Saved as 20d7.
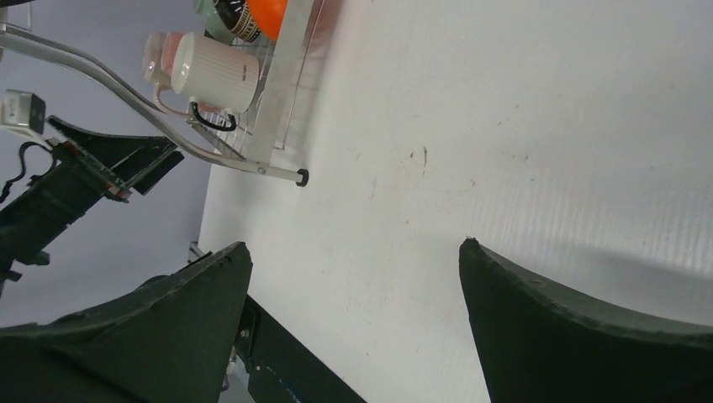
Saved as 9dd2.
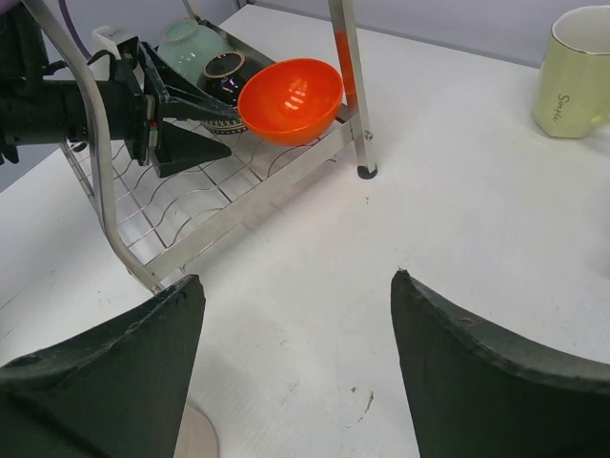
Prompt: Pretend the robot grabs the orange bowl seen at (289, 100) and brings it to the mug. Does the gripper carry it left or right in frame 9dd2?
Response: Right

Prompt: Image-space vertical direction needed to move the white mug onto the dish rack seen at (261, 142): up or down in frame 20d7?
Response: Down

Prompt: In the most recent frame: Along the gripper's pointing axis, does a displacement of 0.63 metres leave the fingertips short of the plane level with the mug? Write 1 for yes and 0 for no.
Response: 0

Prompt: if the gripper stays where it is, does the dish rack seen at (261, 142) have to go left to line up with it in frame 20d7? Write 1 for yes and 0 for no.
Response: 0

